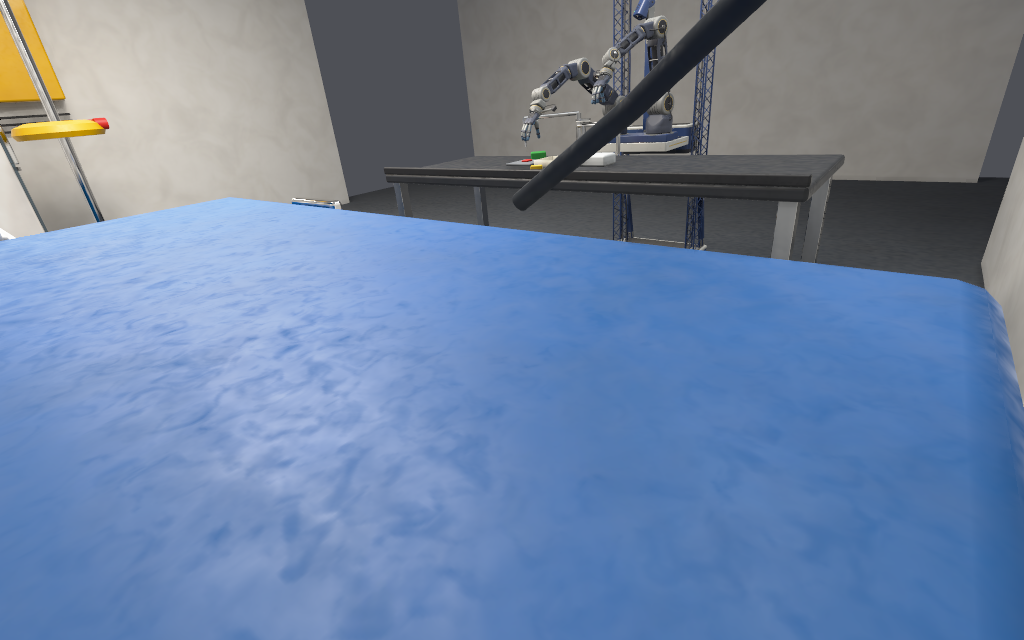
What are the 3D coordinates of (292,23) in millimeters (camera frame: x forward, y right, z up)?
(6058, -2783, 3759)

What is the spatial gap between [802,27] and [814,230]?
469.2cm

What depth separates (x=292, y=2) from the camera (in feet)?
19.714

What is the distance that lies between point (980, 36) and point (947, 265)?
3.301 meters

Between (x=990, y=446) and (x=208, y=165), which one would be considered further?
(x=208, y=165)

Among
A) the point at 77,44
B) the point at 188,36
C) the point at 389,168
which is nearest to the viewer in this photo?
the point at 389,168

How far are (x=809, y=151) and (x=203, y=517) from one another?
6979mm

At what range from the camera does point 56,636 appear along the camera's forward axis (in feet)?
0.747

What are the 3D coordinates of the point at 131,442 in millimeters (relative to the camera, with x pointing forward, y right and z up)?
(367, -292, -94)

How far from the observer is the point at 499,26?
7.728 meters

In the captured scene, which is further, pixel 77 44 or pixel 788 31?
pixel 788 31

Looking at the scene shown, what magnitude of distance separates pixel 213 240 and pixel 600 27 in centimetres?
722.0

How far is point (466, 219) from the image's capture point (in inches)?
214.26

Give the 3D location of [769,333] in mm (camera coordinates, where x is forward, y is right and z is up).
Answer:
(437, 235, -12)

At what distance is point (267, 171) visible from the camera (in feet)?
20.287

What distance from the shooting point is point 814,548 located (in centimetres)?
23.6

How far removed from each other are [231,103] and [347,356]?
262.93 inches

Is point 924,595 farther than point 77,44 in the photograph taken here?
No

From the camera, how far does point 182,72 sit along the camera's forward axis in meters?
5.285

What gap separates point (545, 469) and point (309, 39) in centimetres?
753.7

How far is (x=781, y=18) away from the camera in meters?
5.451

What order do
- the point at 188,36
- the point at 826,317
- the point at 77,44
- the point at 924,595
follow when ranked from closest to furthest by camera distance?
the point at 924,595 → the point at 826,317 → the point at 77,44 → the point at 188,36

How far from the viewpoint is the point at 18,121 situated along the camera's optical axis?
4.410 meters
